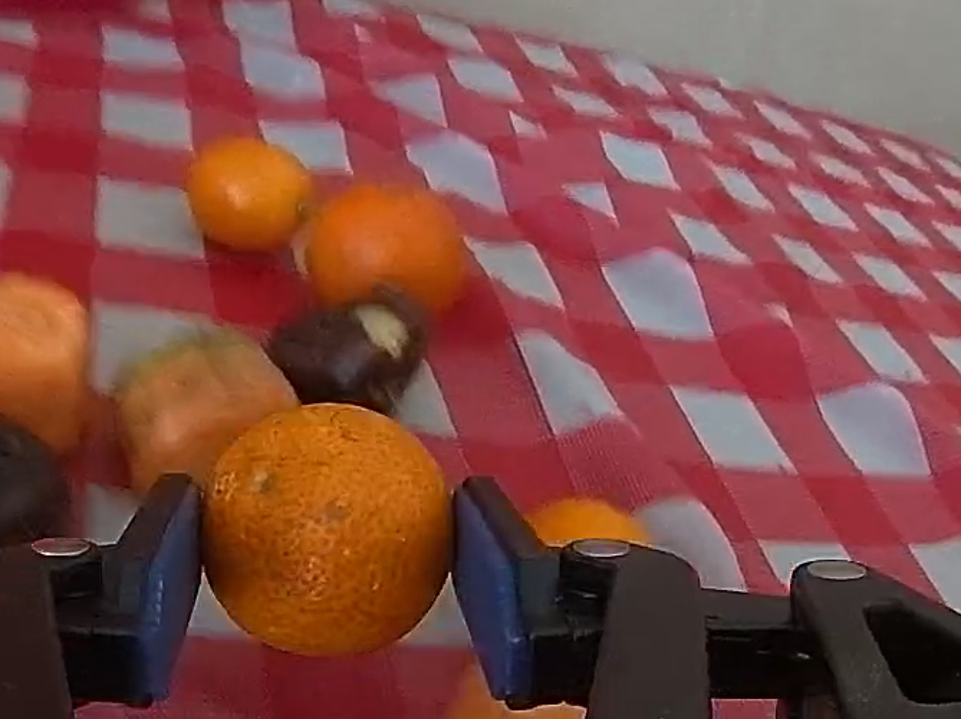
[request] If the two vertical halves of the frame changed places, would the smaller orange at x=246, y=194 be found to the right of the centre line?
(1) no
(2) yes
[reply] 2
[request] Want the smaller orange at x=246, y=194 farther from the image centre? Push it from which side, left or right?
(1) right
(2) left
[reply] 1
